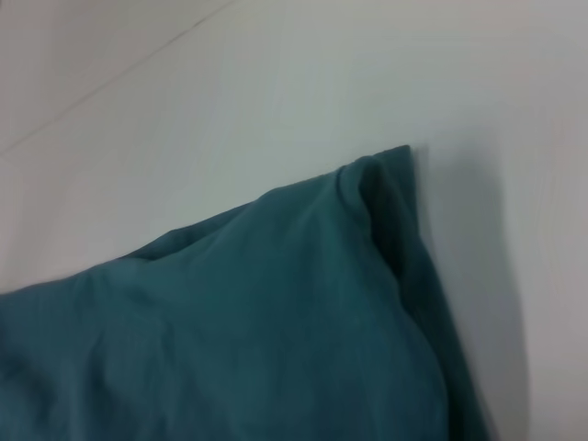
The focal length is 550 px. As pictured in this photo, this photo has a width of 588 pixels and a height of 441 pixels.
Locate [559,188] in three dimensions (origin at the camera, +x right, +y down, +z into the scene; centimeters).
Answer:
(10.1, -1.3, 21.8)

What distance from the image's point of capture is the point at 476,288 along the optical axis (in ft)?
0.742

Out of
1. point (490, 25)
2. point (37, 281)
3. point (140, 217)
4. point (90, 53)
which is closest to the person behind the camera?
point (490, 25)

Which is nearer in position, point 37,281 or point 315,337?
point 315,337

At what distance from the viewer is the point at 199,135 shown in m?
0.403

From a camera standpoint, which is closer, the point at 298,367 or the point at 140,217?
the point at 298,367

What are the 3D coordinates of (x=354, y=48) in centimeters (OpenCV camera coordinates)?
(3.2, -10.1, 32.4)

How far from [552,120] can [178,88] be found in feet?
0.994

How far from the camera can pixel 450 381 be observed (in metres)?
0.215

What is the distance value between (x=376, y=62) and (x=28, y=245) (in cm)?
40.0

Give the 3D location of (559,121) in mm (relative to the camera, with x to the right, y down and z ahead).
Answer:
(105, -41, 227)

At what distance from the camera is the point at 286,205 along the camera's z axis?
0.887ft

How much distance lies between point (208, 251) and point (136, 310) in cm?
8.0

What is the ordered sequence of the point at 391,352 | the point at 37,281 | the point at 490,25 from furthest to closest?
the point at 37,281 > the point at 490,25 > the point at 391,352

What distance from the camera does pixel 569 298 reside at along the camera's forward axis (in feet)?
0.663

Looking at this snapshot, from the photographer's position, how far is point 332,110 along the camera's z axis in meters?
0.318

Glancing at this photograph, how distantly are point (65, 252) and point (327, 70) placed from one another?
28.9cm

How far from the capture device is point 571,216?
21.1cm

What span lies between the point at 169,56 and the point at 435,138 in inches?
11.57

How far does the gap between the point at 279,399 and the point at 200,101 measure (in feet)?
0.826

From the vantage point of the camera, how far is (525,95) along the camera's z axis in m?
0.241

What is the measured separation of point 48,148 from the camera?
59.4 cm

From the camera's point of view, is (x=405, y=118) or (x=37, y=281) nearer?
(x=405, y=118)
